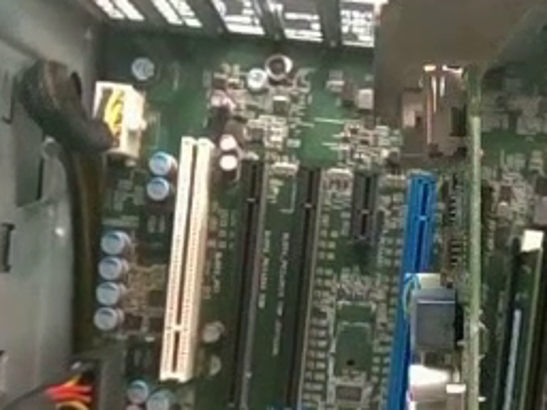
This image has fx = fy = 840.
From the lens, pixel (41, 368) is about 0.290 meters away.
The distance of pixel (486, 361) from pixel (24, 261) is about 0.162 meters.
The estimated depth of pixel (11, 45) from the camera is 0.255 meters.
